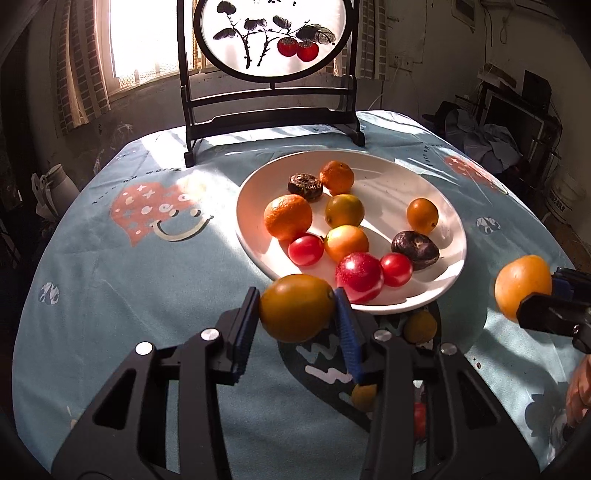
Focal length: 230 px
Which direction would be a mistaken instruction for sliding from the small yellow-orange fruit at 419,327 over to the painted screen in this image, left or right? Format: JSON

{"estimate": "right"}

Towing the painted screen and the small yellow-orange fruit at 419,327 away from the lens together, is the painted screen the trailing one? Format: JSON

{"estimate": "no"}

Explaining to a person looking back at the camera: is the small yellow-orange fruit at 419,327 on their left or right relative to the dull orange fruit at 296,307? Format: JSON

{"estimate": "left"}

Reading the picture downward from its upper edge, which comes last, the painted screen or the small yellow-orange fruit at 419,327? Format: JSON

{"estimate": "the small yellow-orange fruit"}

